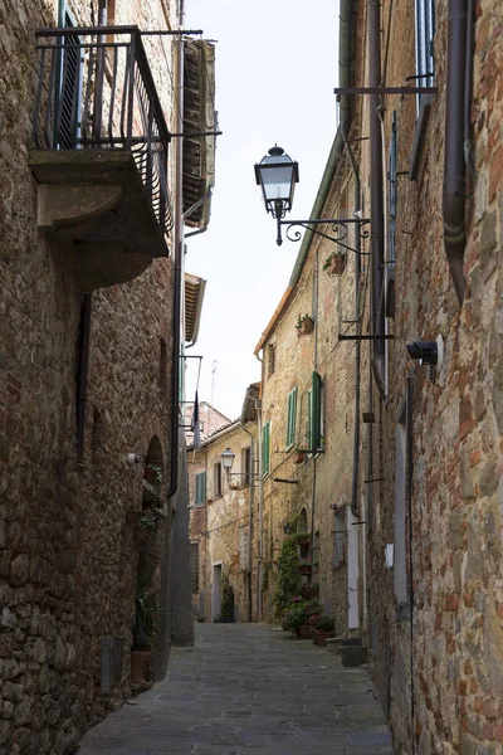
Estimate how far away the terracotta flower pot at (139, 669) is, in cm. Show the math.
Opposite edges: (140, 650), (139, 684)
True size ~ 34.3 cm
Apparent size = sqrt((140 - 139)**2 + (684 - 650)**2) = 34 px
Focal length ~ 980 px
Depth = focal length * true size / apparent size = 980 * 34.3 / 34 = 988.6 cm
